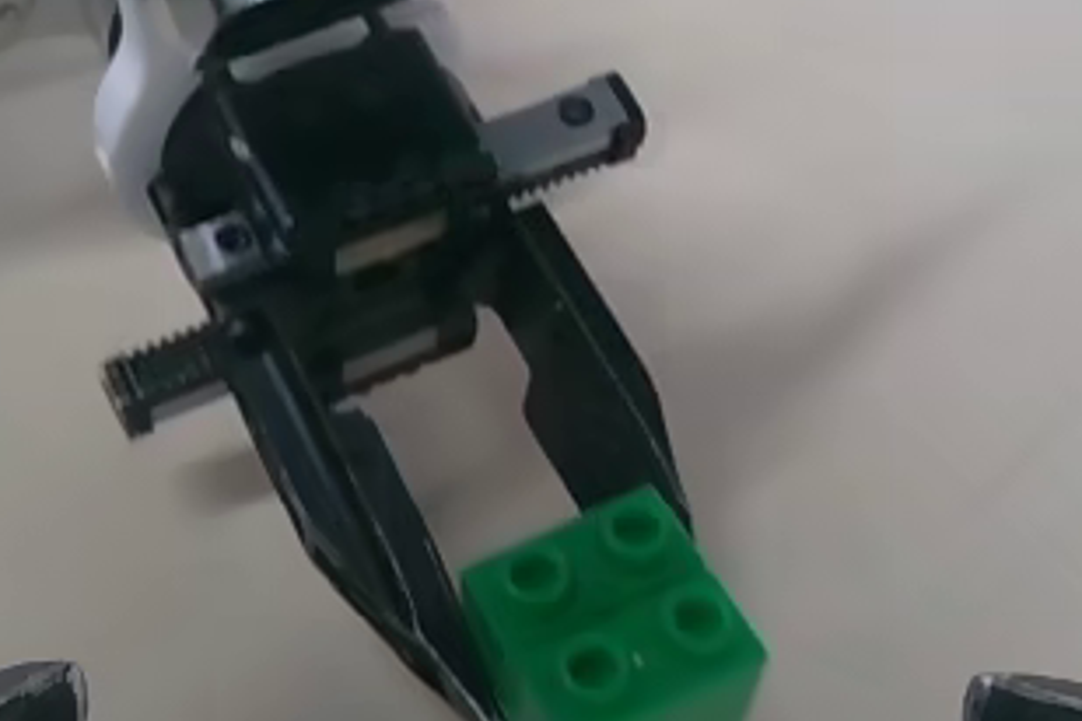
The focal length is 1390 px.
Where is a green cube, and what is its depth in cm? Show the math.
Location: (625, 656)
Edge pixels: (505, 714), (731, 601)
Apparent size = sqrt((731 - 505)**2 + (714 - 601)**2) = 253 px
Real size ~ 3.4 cm
Depth = focal length * real size / apparent size = 1390 * 3.4 / 253 = 18.7 cm
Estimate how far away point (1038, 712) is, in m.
0.10
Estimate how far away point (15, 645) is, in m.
0.23
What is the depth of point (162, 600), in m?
0.24
